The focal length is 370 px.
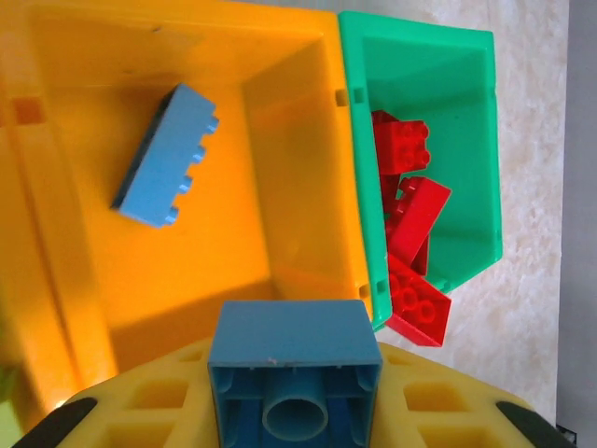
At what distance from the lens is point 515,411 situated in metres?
0.060

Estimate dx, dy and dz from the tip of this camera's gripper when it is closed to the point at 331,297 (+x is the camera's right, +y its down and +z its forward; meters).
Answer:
(0.019, 0.001, 0.093)

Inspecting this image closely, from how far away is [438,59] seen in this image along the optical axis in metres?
0.209

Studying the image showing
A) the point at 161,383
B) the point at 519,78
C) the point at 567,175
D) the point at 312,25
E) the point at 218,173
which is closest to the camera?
the point at 161,383

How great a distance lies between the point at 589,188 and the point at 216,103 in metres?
0.538

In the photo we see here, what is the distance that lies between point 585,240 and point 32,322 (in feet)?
2.084

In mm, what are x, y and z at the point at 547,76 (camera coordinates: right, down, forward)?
(296, -175, 421)

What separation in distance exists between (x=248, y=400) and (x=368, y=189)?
0.115 m

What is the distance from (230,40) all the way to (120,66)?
1.88 inches

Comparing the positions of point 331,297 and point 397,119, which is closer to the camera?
point 331,297

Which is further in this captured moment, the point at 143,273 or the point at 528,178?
the point at 528,178

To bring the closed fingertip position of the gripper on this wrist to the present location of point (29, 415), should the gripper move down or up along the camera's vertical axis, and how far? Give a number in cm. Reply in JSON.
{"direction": "down", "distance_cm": 1.9}

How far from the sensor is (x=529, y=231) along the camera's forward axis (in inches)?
16.79

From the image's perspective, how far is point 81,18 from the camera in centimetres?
10.7

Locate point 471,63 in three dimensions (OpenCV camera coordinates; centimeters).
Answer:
(10.6, -9.7, 21.5)

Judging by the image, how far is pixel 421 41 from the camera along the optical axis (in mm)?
181

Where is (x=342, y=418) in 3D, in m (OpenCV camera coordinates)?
(0.010, 0.039, 0.075)

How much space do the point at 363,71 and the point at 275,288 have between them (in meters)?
0.134

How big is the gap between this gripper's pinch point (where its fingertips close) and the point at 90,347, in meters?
0.064

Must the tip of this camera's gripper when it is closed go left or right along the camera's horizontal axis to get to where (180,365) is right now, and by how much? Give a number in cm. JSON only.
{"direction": "left", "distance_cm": 2.4}

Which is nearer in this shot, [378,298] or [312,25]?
[312,25]

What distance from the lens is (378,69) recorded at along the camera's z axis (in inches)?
8.31

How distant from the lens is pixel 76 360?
0.108 m

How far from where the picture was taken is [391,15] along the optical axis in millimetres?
276

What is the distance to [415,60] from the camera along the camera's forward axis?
0.672 feet

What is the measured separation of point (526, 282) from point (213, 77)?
1.405 ft

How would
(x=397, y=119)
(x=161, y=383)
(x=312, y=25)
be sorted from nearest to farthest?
(x=161, y=383), (x=312, y=25), (x=397, y=119)
